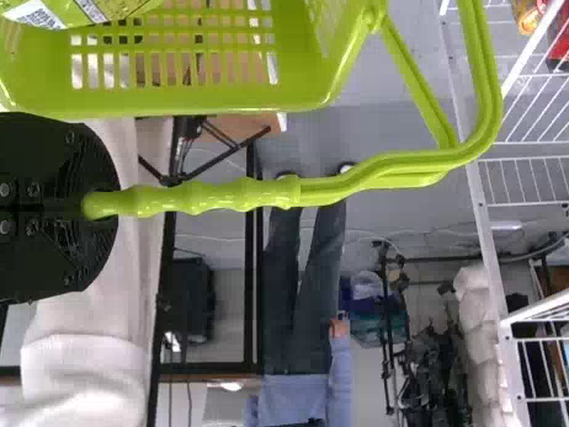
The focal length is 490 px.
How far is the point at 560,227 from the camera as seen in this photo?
3.031 metres

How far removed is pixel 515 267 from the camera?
11.652ft

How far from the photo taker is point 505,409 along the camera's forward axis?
8.956 ft

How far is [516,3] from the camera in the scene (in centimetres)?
79.3

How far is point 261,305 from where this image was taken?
1988 millimetres
